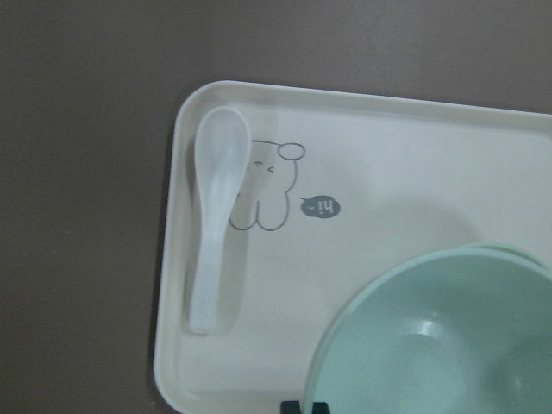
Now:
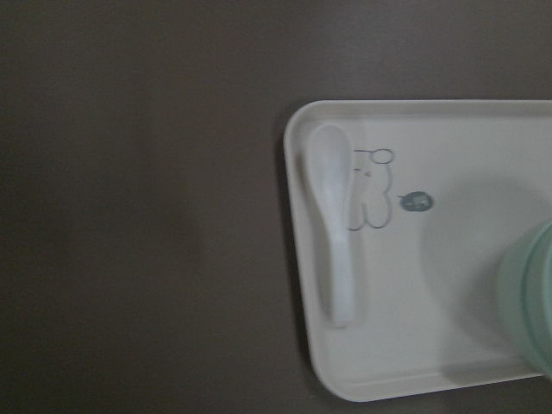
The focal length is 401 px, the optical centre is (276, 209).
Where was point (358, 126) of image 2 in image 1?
[268, 114]
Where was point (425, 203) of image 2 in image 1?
[330, 209]
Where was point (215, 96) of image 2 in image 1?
[108, 57]
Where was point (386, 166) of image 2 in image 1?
[294, 162]
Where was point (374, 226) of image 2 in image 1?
[265, 228]
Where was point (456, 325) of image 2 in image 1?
hidden
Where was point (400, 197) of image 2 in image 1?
[302, 200]
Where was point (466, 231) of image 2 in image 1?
[372, 249]
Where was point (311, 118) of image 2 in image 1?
[213, 98]
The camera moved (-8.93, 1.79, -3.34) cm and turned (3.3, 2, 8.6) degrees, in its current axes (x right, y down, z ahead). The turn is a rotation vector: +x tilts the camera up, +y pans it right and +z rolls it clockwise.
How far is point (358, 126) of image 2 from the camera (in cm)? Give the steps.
Match in image 1: (268, 114)
Lens distortion: small
With the camera's turn undone = (268, 114) rotated by (-3.3, -2, -8.6) degrees = (242, 141)
Disparity in x = 242 - 358 = -116 px
Pixels from centre = 242 - 276 = -34 px
Depth = (focal length * move right - pixels from centre * move ahead) / disparity = (401 * (-8.93) - (-34) * (-3.34)) / (-116) = (-3580.93 - 113.56) / (-116) = -3694.49 / (-116) = 31.8 cm
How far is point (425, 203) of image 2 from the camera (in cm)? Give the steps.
Match in image 1: (330, 209)
Lens distortion: small
With the camera's turn undone = (330, 209) rotated by (-3.3, -2, -8.6) degrees = (317, 225)
Disparity in x = 317 - 425 = -108 px
Pixels from centre = 317 - 276 = 41 px
Depth = (focal length * move right - pixels from centre * move ahead) / disparity = (401 * (-8.93) - 41 * (-3.34)) / (-108) = (-3580.93 - (-136.94)) / (-108) = -3443.99 / (-108) = 31.9 cm
